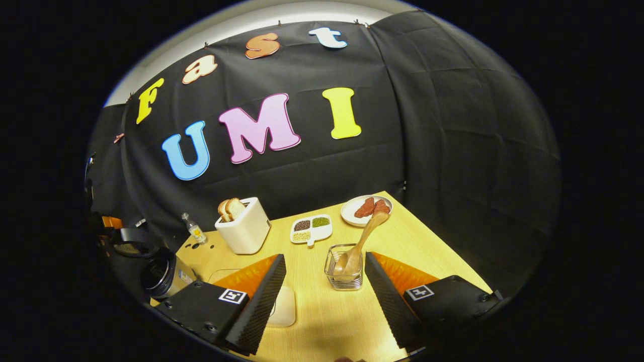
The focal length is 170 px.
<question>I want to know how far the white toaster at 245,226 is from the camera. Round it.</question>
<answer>Close to 48 centimeters.</answer>
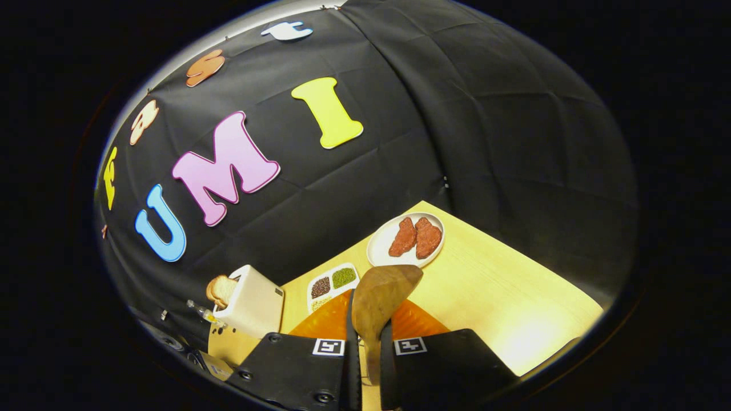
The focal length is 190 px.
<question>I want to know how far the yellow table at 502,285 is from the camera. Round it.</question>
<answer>Close to 23 centimeters.</answer>
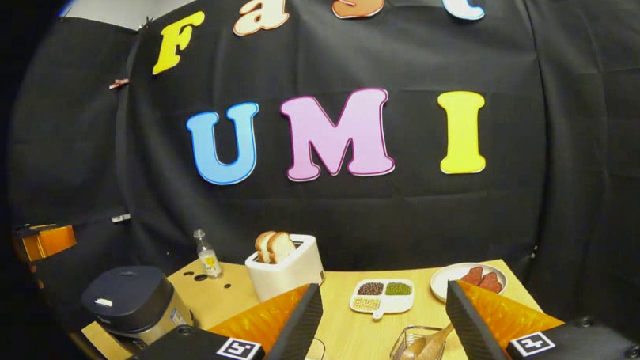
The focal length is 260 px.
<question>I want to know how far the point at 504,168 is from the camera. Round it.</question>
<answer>Close to 74 centimeters.</answer>
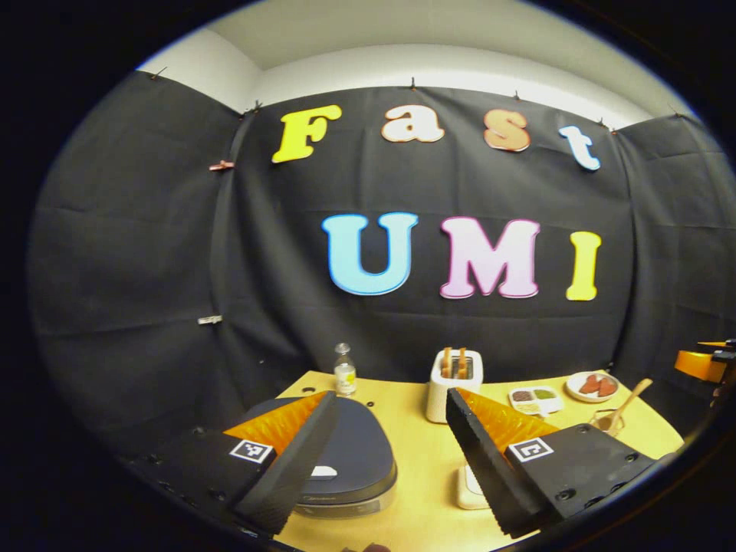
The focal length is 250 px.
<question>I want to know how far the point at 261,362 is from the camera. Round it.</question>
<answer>Close to 91 centimeters.</answer>
